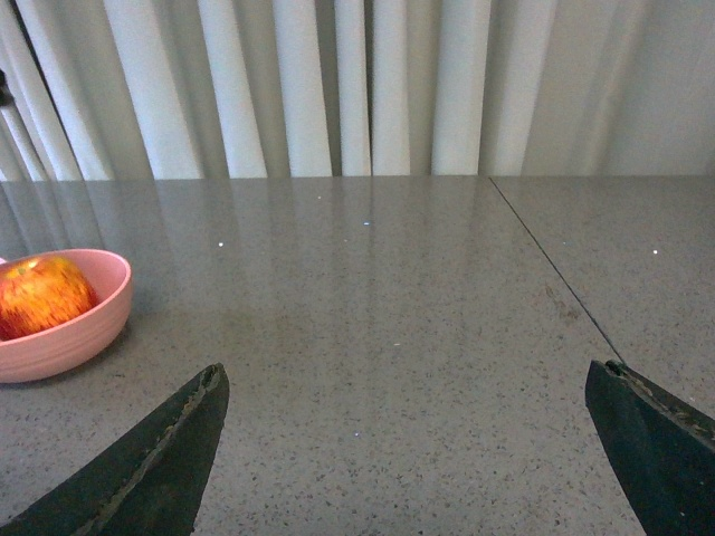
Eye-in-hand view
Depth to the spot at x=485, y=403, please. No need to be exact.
about 30 cm
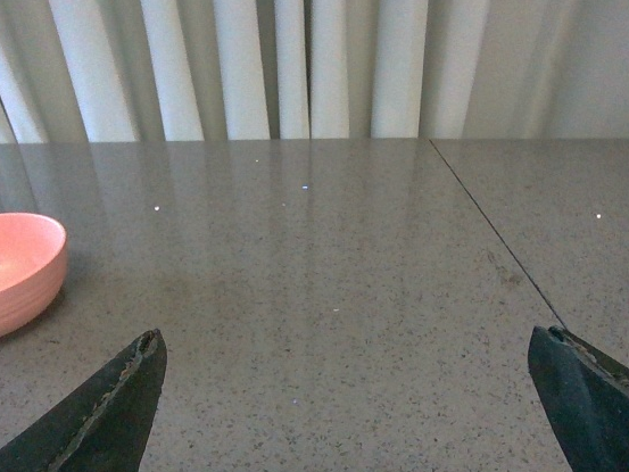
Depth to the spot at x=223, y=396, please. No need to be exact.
about 29 cm
